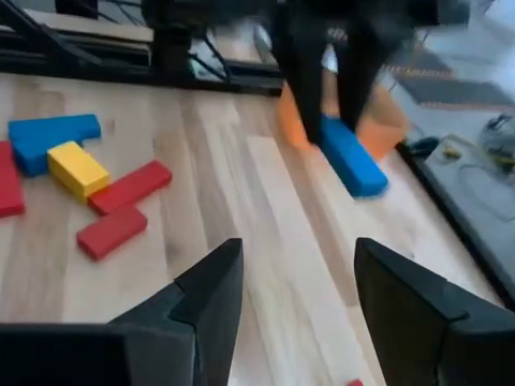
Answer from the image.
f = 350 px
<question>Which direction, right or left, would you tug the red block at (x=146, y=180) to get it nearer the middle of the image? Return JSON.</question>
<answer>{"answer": "right"}</answer>
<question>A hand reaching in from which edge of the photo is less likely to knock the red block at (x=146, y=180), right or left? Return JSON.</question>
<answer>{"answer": "right"}</answer>
